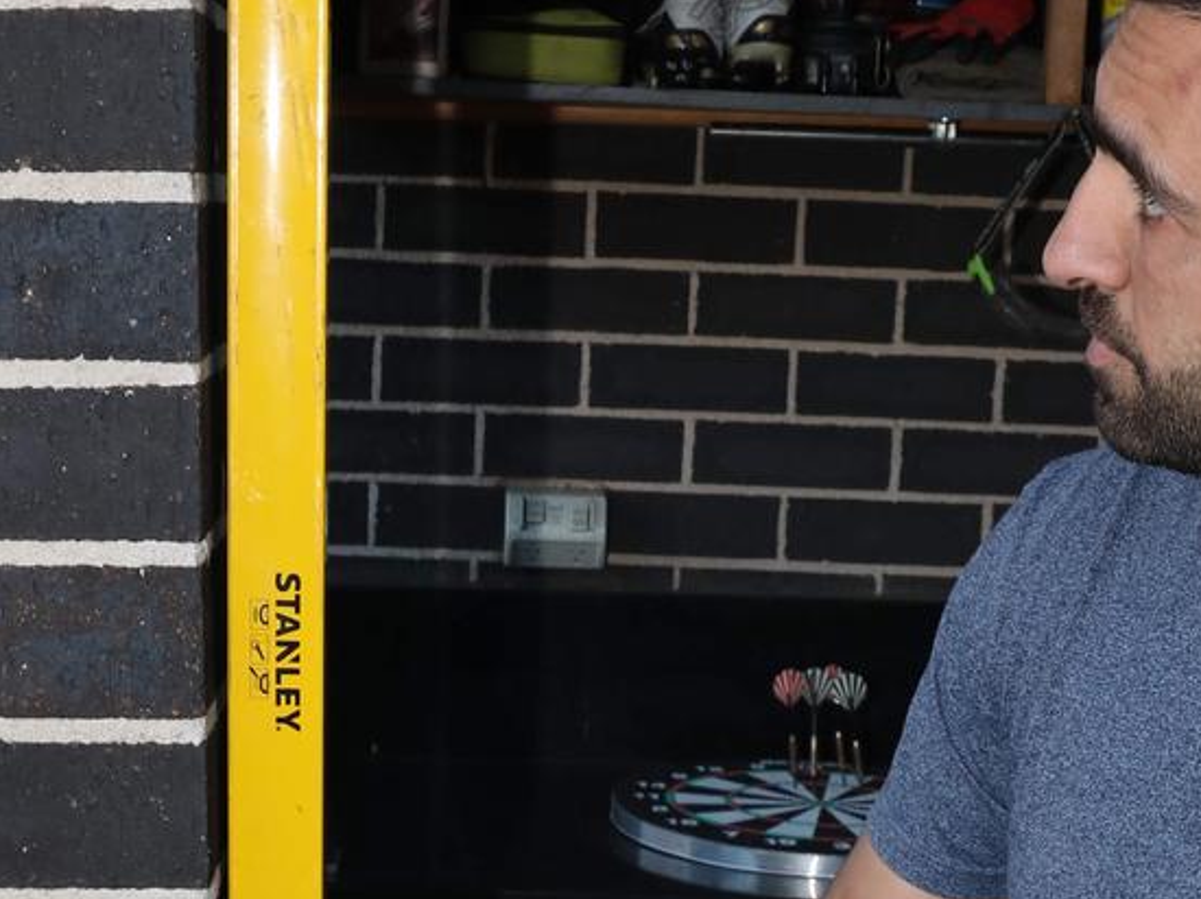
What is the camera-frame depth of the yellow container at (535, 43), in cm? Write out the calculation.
Opposite edges: (463, 48), (627, 48)
True size across the line of sight ≈ 19.2 cm
Size in the image = 627 − 463 = 164 px
Focal length ≈ 1850 px
Depth = focal length × true size ÷ size in the image = 1850 × 19.2 ÷ 164 = 216.6 cm
